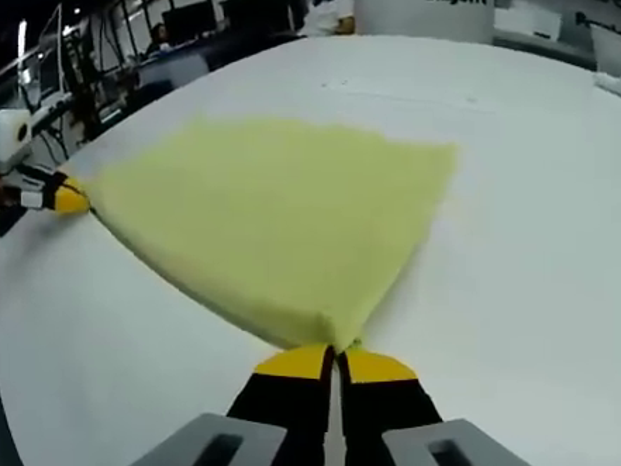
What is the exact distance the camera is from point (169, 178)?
28.9 cm

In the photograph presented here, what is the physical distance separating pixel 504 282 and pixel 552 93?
44.2 centimetres

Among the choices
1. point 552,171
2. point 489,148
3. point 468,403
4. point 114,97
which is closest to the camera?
point 468,403

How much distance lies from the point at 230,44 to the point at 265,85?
1.85 m

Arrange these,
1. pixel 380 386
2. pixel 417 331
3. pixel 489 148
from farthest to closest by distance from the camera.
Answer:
1. pixel 489 148
2. pixel 417 331
3. pixel 380 386

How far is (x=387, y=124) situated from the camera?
304 millimetres

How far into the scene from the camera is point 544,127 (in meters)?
0.26

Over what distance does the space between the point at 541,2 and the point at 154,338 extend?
8.962 feet

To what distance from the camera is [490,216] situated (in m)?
0.18

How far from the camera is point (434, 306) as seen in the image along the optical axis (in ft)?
0.48

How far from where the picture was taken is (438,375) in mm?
120

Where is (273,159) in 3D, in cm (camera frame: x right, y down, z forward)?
(-3.5, -6.9, 27.6)

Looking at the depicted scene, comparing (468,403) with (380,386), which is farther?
(468,403)

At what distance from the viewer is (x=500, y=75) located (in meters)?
0.41

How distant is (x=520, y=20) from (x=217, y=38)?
2317 mm

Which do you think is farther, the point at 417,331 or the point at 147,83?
the point at 147,83

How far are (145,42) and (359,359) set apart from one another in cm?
644.3

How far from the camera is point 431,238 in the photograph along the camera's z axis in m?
0.18

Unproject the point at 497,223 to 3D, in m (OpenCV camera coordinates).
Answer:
(0.130, -0.005, 0.177)

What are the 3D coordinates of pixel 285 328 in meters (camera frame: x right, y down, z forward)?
(-0.013, 0.050, 0.149)

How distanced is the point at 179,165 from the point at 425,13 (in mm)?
2528

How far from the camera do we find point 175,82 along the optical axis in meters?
2.06
